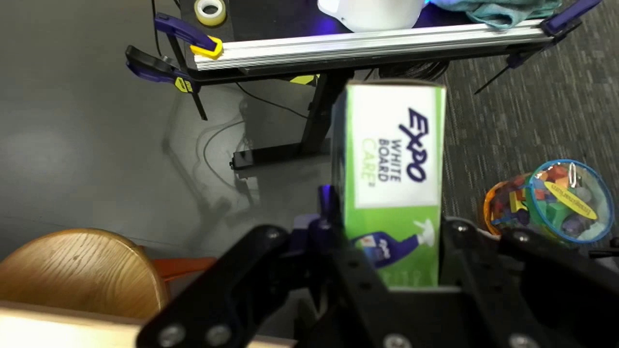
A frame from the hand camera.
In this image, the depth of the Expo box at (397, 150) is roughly 12.9cm.
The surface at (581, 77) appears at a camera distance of 181.1cm.
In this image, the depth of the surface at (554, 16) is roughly 54.1cm.
